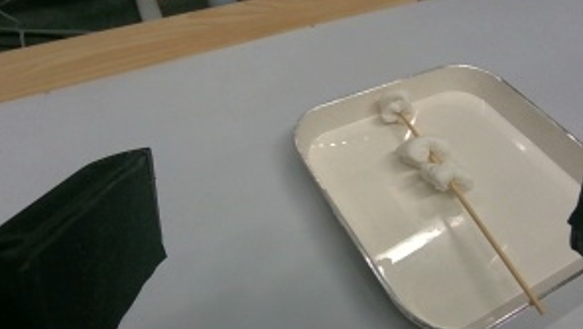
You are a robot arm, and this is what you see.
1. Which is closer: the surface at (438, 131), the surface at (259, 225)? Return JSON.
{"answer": "surface at (259, 225)"}
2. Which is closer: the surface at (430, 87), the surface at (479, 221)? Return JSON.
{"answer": "surface at (479, 221)"}
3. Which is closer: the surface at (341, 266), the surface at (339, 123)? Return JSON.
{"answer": "surface at (341, 266)"}
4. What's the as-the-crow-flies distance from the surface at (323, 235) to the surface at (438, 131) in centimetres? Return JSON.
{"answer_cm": 10.6}
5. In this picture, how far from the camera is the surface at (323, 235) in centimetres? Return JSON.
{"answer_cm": 22.2}
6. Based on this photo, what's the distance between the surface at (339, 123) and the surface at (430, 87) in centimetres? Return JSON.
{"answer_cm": 7.1}
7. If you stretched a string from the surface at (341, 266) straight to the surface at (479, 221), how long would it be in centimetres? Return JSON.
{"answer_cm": 7.2}
